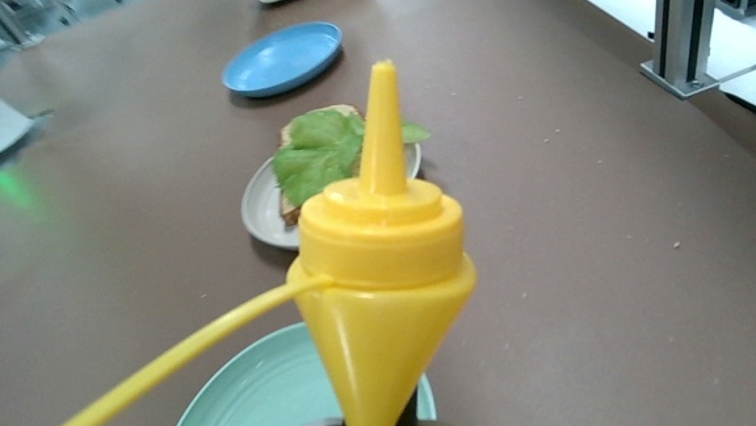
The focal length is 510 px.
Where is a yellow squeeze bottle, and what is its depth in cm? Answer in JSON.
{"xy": [381, 233], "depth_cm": 10.8}
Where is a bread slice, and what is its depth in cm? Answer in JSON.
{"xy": [286, 214], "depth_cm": 52.0}
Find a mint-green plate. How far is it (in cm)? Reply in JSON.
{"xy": [272, 391], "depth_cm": 38.8}
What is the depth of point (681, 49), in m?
0.498
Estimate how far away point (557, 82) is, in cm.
60.0
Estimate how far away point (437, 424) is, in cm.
13.2
